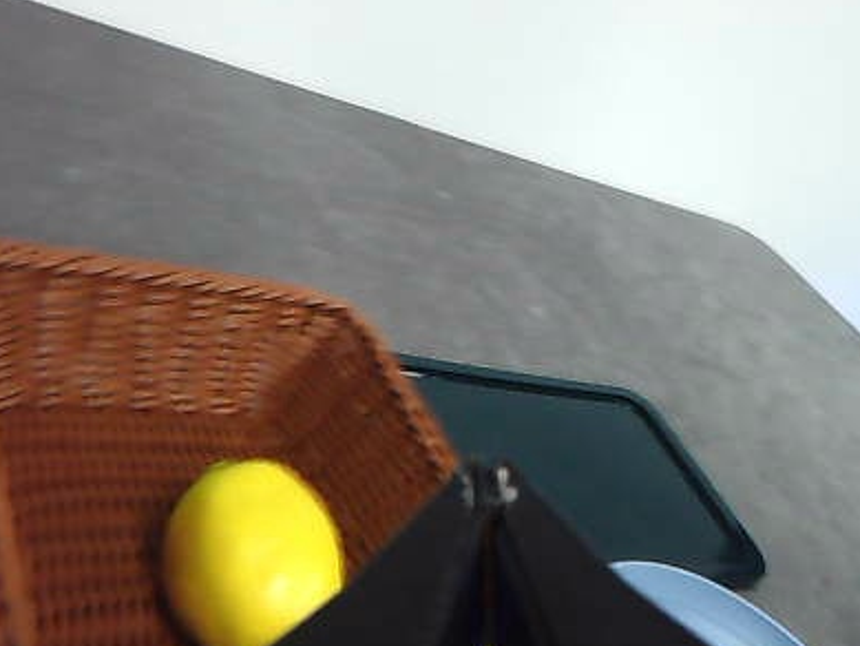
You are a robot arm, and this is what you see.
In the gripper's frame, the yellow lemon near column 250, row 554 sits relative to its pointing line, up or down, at 12.0 cm down.
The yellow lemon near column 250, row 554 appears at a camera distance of 32.2 cm.
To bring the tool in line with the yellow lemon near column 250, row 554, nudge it left.
